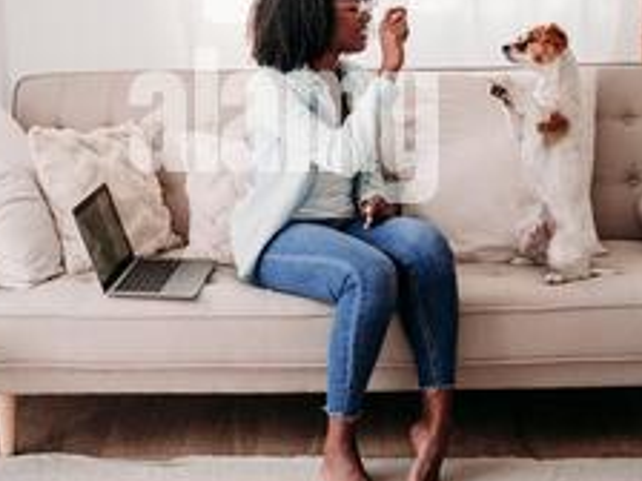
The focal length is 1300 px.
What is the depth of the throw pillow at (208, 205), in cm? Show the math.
Endpoints: (213, 133), (213, 261)
Actual span ≈ 30.2 cm
Apparent span = 261 − 133 = 128 px
Depth = focal length × actual span ÷ apparent span = 1300 × 30.2 ÷ 128 = 306.7 cm
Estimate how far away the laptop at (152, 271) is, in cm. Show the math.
Endpoints: (73, 209), (198, 298)
Actual span ≈ 33.6 cm
Apparent span = √((198 − 73)² + (298 − 209)²) = 153 px
Depth = focal length × actual span ÷ apparent span = 1300 × 33.6 ÷ 153 = 285.5 cm
